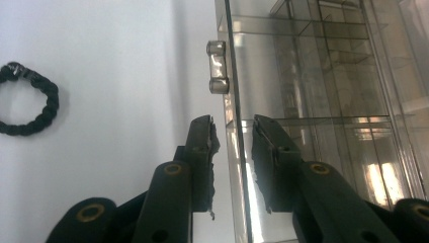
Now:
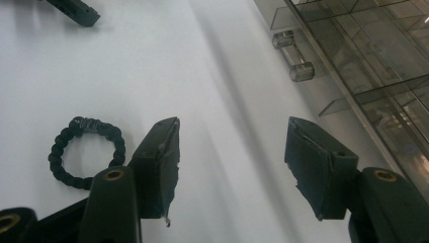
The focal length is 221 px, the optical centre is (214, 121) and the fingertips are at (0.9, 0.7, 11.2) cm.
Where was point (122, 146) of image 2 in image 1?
[55, 103]
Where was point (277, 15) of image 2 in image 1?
[222, 21]
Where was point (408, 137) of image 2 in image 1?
[310, 154]
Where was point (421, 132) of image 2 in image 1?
[318, 155]
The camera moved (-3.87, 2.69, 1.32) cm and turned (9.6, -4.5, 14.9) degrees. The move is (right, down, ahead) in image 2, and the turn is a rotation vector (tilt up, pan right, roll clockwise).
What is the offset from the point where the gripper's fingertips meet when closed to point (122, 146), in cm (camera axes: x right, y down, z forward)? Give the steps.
Match in image 1: (55, 103)
Lens distortion: small
Corrected for the turn = (55, 103) rotated by (-9.6, 4.5, -14.9) degrees = (83, 178)
Parallax in x = 83 - 122 = -39 px
Pixels from centre = 83 - 214 = -131 px
Depth = (focal length * move right - pixels from centre * move ahead) / parallax = (221 * (-3.87) - (-131) * 1.32) / (-39) = (-855.27 - (-172.92)) / (-39) = -682.35 / (-39) = 17.5 cm
Right of the camera = (x - centre x) * depth / focal length = (122 - 214) * 17.5 / 221 = -7.3 cm
Down from the camera = (y - centre y) * depth / focal length = (146 - 121) * 17.5 / 221 = 2.0 cm
From the fingertips = (right, down, depth) - fingertips = (-7.3, 2.0, 17.5) - (0.9, 0.7, 11.2) = (-8.2, 1.3, 6.3) cm
Between the fingers? no
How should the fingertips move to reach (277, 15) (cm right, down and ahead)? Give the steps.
Match in image 1: (222, 21)
Lens distortion: small
Corrected for the turn = (222, 21) rotated by (-9.6, 4.5, -14.9) degrees = (218, 61)
Parallax in x = 218 - 277 = -59 px
Pixels from centre = 218 - 214 = 4 px
Depth = (focal length * move right - pixels from centre * move ahead) / parallax = (221 * (-3.87) - 4 * 1.32) / (-59) = (-855.27 - 5.28) / (-59) = -860.55 / (-59) = 14.6 cm
Right of the camera = (x - centre x) * depth / focal length = (277 - 214) * 14.6 / 221 = 4.2 cm
Down from the camera = (y - centre y) * depth / focal length = (15 - 121) * 14.6 / 221 = -7.0 cm
From the fingertips = (right, down, depth) - fingertips = (4.2, -7.0, 14.6) - (0.9, 0.7, 11.2) = (3.3, -7.7, 3.4) cm
Between the fingers? no
